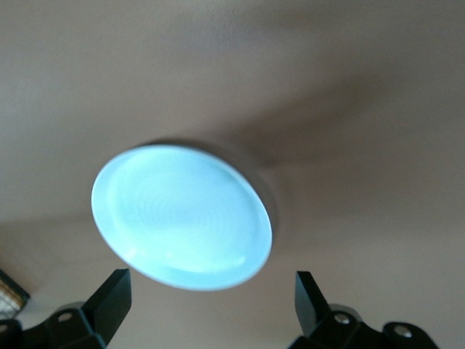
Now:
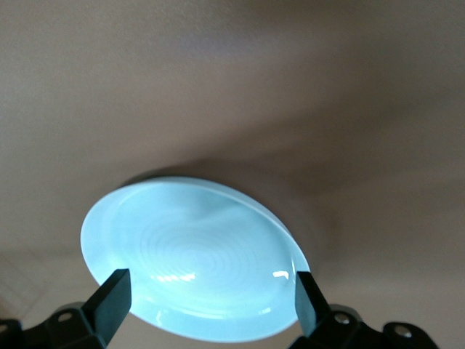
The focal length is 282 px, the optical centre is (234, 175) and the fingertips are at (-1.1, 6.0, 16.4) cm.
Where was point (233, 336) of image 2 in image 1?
[214, 284]
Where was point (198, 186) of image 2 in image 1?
[193, 154]
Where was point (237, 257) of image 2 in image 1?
[216, 216]
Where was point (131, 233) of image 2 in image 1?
[132, 196]
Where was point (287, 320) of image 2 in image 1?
[257, 266]
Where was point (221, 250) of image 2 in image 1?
[205, 211]
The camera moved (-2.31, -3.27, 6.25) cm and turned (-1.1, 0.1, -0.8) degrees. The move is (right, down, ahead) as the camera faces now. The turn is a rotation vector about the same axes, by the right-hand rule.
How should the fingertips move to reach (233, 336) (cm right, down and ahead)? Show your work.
In image 1: (214, 284)
Lens distortion: small
With the camera's turn undone = (214, 284) rotated by (1.1, -0.1, 0.8) degrees = (212, 278)
Parallax in y = 278 - 336 = -58 px
Pixels from centre = 278 - 175 = 103 px
Depth = (focal length * move down - pixels from centre * move ahead) / parallax = (282 * (-3.27) - 103 * 6.25) / (-58) = (-922.14 - 643.75) / (-58) = -1565.89 / (-58) = 27.0 cm
Right of the camera = (x - centre x) * depth / focal length = (233 - 234) * 27.0 / 282 = -0.1 cm
Down from the camera = (y - centre y) * depth / focal length = (336 - 175) * 27.0 / 282 = 15.4 cm
Offset = (right, down, depth) - fingertips = (-0.1, 15.4, 27.0) - (-1.1, 6.0, 16.4) = (1.0, 9.4, 10.6) cm
If I closed now, would that point be between the fingertips? no
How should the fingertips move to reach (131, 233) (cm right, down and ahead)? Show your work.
In image 1: (132, 196)
Lens distortion: small
With the camera's turn undone = (132, 196) rotated by (1.1, -0.1, 0.8) degrees = (131, 189)
Parallax in y = 189 - 233 = -44 px
Pixels from centre = 189 - 175 = 14 px
Depth = (focal length * move down - pixels from centre * move ahead) / parallax = (282 * (-3.27) - 14 * 6.25) / (-44) = (-922.14 - 87.5) / (-44) = -1009.64 / (-44) = 22.9 cm
Right of the camera = (x - centre x) * depth / focal length = (131 - 234) * 22.9 / 282 = -8.4 cm
Down from the camera = (y - centre y) * depth / focal length = (233 - 175) * 22.9 / 282 = 4.7 cm
Offset = (right, down, depth) - fingertips = (-8.4, 4.7, 22.9) - (-1.1, 6.0, 16.4) = (-7.3, -1.3, 6.5) cm
If I closed now, would that point be between the fingertips? no
